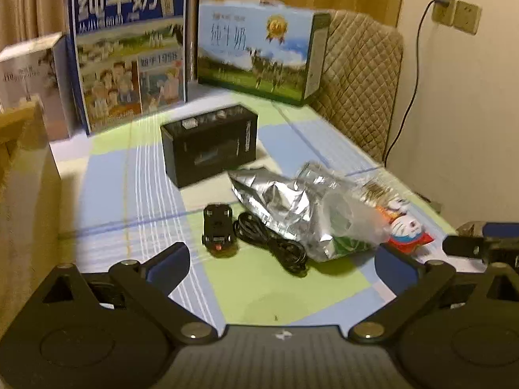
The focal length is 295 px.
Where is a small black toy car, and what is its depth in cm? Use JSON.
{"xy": [218, 230], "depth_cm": 30.3}
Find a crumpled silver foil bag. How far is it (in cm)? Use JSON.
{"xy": [291, 205], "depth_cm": 32.9}
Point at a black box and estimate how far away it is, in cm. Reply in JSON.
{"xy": [210, 146], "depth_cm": 37.3}
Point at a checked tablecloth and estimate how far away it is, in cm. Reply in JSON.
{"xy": [251, 291], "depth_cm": 26.8}
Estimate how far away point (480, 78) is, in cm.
67.1
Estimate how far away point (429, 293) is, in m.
0.072
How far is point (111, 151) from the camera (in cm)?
42.6
